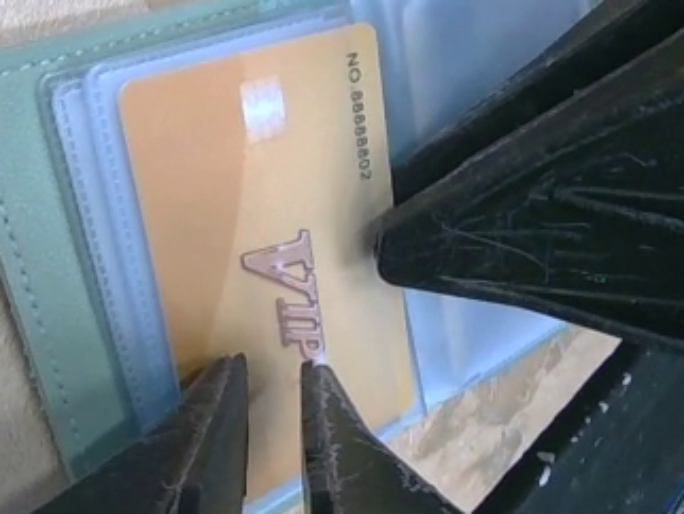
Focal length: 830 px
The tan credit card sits fifteen centimetres from the camera.
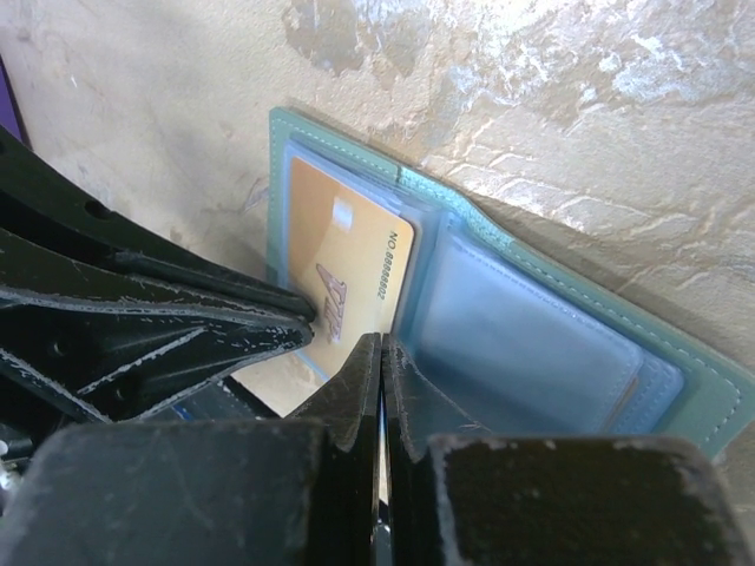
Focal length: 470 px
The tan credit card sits sixteen centimetres from the camera.
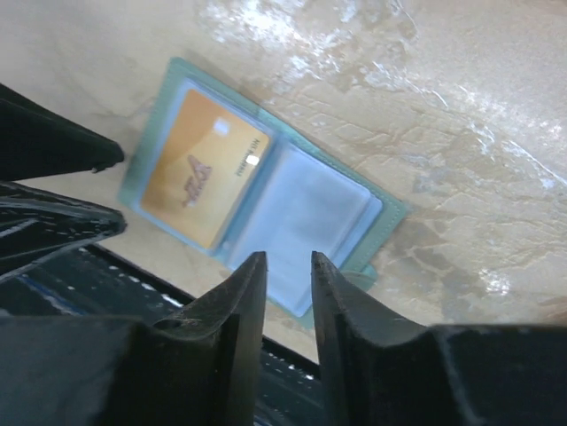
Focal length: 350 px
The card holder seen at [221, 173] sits twenty-two centimetres from the camera.
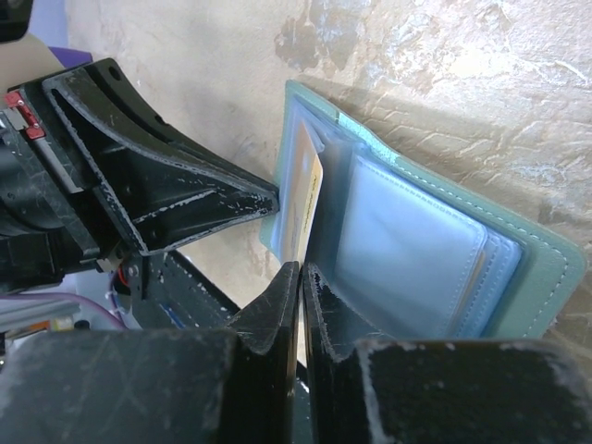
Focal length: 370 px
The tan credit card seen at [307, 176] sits seventeen centimetres from the camera.
